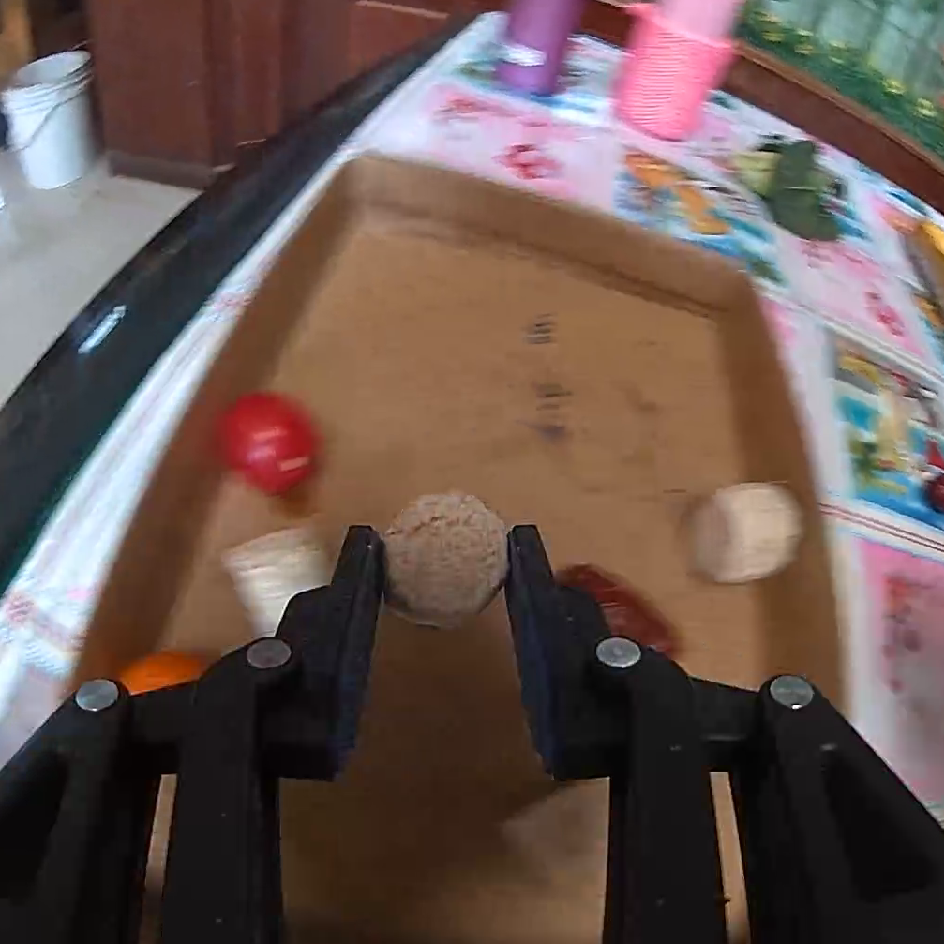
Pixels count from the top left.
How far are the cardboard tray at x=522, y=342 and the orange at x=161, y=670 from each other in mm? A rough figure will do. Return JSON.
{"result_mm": 184}
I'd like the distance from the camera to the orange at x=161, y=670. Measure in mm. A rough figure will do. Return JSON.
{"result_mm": 118}
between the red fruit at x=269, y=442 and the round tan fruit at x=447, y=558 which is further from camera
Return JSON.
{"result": "red fruit"}
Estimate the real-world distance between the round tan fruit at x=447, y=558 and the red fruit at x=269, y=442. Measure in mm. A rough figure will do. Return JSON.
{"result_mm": 75}
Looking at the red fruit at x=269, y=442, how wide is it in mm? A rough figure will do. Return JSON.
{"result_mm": 33}
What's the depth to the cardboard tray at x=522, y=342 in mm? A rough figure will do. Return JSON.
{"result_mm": 242}
